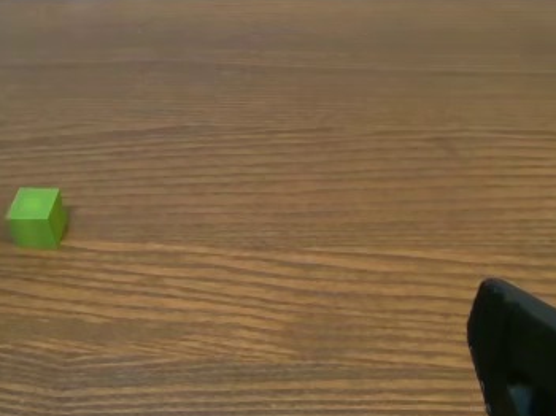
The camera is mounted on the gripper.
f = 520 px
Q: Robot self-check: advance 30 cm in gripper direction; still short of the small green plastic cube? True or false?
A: false
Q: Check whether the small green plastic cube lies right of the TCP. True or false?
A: false
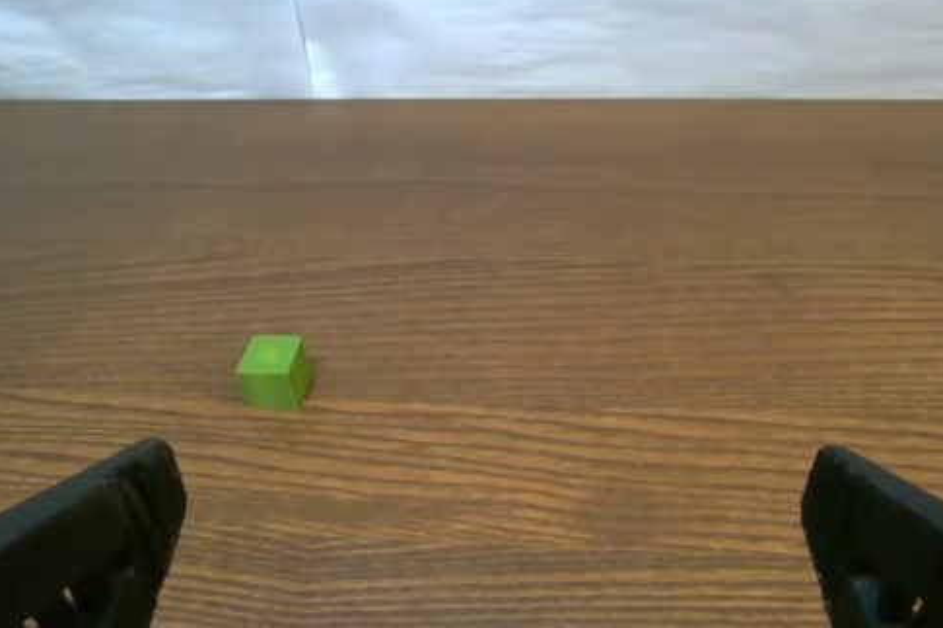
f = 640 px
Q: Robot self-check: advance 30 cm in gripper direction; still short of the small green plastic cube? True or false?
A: false
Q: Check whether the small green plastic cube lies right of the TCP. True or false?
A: false
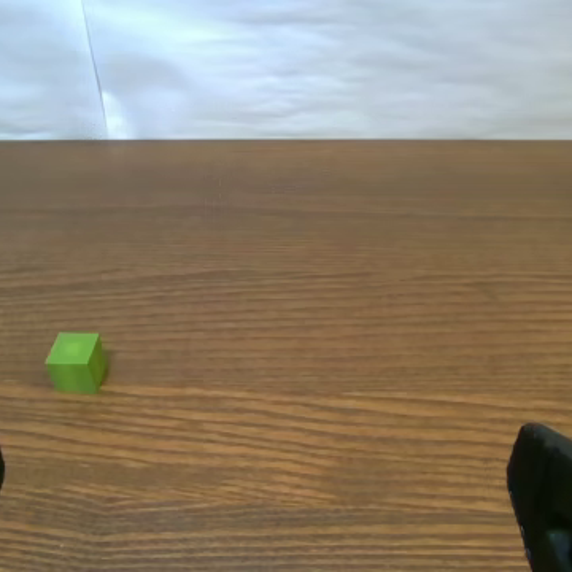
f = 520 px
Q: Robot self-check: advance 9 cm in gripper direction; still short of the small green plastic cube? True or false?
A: true
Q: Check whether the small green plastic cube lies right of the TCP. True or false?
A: false
